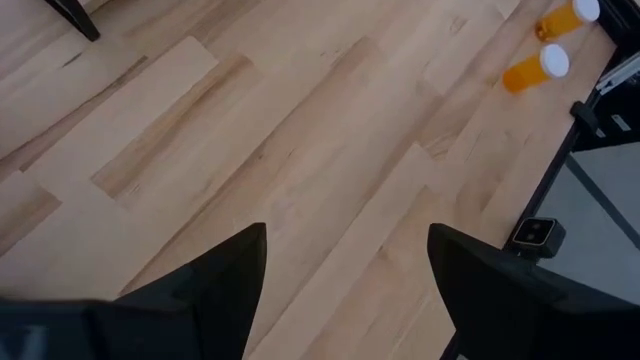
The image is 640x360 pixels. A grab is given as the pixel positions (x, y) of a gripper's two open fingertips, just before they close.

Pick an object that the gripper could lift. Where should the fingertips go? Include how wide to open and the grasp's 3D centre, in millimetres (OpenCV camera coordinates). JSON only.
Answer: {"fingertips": [[526, 48], [544, 90]], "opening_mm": 65, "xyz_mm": [300, -160, 451]}

